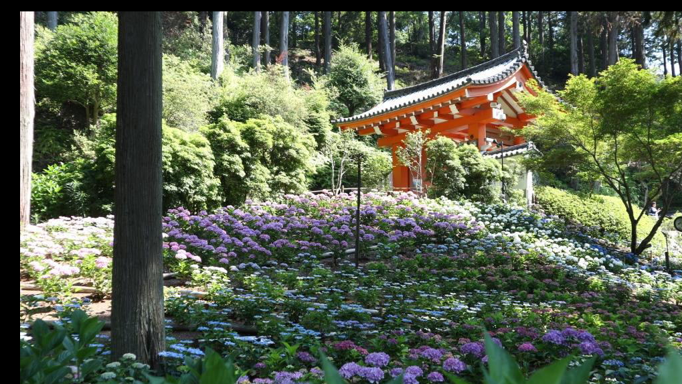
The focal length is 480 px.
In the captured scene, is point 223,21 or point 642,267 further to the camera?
point 223,21

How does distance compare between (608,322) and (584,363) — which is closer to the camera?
(584,363)

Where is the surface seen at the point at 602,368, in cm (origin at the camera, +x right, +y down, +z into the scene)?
(178, 120, 316)

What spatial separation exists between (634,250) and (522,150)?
467 centimetres

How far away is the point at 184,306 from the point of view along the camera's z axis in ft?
13.7

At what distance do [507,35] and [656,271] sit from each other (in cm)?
2951

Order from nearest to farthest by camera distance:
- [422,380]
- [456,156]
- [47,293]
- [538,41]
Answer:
[422,380] < [47,293] < [456,156] < [538,41]

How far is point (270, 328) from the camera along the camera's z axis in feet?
12.0

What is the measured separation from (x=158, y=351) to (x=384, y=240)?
5290mm

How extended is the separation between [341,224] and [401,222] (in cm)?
111

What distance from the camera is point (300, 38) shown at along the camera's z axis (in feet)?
114

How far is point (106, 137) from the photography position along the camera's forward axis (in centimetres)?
963

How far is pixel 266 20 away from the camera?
26.6 metres

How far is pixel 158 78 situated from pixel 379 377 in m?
2.05

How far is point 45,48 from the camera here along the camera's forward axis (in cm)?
1446

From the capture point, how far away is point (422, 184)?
1204 centimetres

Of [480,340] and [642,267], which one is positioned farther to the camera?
[642,267]

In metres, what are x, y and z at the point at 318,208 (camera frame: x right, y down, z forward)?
(-0.44, 0.31, 9.29)

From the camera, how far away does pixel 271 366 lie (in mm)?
2748

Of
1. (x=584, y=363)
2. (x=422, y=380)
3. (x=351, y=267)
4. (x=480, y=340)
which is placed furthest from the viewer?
(x=351, y=267)

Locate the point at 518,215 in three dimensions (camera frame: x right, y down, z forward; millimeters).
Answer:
(3920, 517, 10416)

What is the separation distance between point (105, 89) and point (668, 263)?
48.2 feet

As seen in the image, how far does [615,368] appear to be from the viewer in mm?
3052
